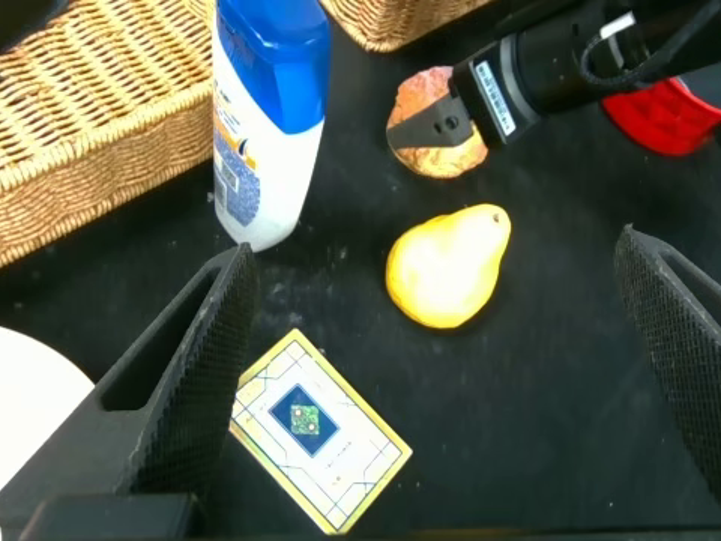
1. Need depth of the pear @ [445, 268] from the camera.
Around 0.279 metres.
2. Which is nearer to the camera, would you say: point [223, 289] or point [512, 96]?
Point [223, 289].
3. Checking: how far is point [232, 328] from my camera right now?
Around 0.100 metres.
